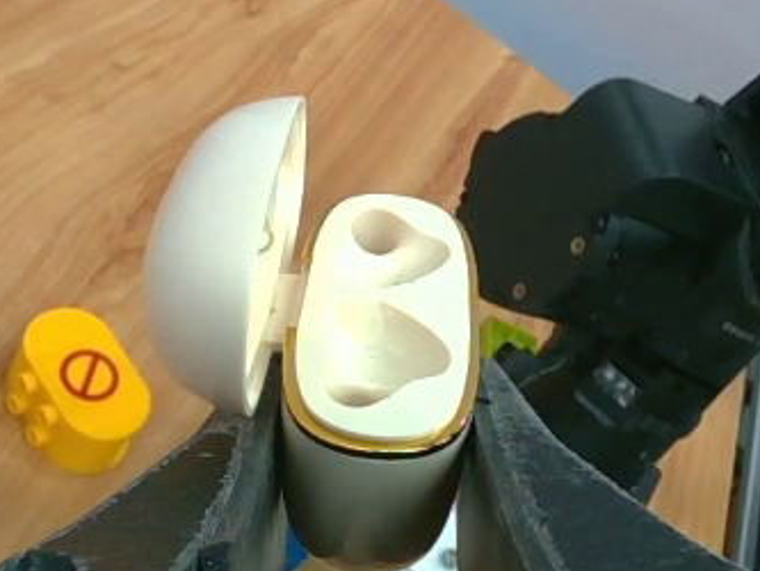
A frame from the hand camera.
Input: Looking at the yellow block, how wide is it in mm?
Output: 49 millimetres, roughly.
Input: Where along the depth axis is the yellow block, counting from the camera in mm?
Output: Roughly 393 millimetres from the viewpoint.
